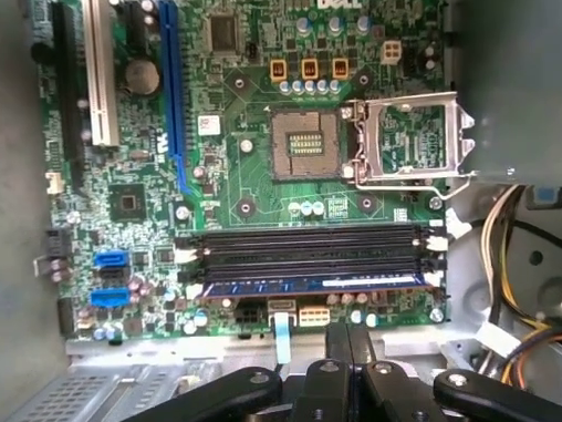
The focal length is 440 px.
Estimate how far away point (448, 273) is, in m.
0.291
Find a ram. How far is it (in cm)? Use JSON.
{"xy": [314, 279], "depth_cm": 26.5}
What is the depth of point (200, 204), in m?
0.270
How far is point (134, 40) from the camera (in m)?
0.256
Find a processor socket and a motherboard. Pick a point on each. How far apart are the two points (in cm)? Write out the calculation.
Processor socket: at (304, 145), depth ≈ 26.8 cm
Motherboard: at (292, 91), depth ≈ 26.4 cm
Gap across the image ≈ 3.3 cm
Depth gap = 26.8 − 26.4 = 0.4 cm
Straight-line distance = √(gap across the image² + depth gap²) = √(3.3² + 0.4²) = 3.3 cm
